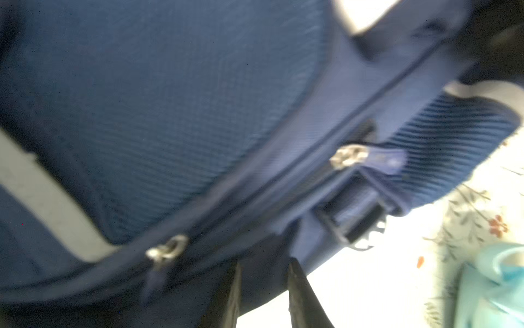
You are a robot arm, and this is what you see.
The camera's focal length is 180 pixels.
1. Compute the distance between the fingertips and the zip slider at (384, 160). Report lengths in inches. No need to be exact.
3
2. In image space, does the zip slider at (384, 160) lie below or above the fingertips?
above
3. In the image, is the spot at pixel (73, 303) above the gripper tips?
no
